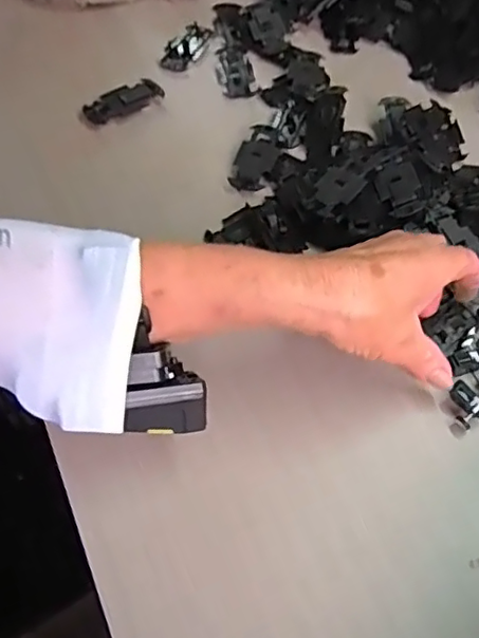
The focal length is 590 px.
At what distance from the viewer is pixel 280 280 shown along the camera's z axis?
0.983 feet

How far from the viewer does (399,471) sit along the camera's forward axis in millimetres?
323

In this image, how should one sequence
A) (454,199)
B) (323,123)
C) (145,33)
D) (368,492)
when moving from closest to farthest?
1. (368,492)
2. (454,199)
3. (323,123)
4. (145,33)

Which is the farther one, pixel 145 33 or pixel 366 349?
pixel 145 33

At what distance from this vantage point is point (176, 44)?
58.6cm

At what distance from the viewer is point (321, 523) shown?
12.64 inches

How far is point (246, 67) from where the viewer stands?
569 millimetres

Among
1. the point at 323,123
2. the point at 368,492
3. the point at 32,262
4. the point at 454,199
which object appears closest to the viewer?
the point at 32,262

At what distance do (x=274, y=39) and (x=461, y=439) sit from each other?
0.41 m

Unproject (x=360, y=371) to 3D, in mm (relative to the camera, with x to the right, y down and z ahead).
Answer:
(75, 33, 363)

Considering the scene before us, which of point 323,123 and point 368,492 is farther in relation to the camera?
point 323,123

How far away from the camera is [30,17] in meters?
0.62

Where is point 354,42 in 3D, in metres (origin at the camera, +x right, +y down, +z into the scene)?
(0.110, -0.243, 0.589)

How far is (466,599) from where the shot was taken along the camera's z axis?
0.932ft

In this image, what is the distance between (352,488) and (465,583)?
0.08 metres

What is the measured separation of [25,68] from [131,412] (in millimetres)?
375

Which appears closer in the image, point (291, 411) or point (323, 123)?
point (291, 411)

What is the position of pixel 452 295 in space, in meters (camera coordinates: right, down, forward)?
(0.146, -0.016, 0.400)

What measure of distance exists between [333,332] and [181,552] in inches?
5.84

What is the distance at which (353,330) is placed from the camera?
303 mm

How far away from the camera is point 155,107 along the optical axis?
538 mm

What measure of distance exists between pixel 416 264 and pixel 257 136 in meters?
0.22

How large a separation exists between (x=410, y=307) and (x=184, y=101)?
313mm
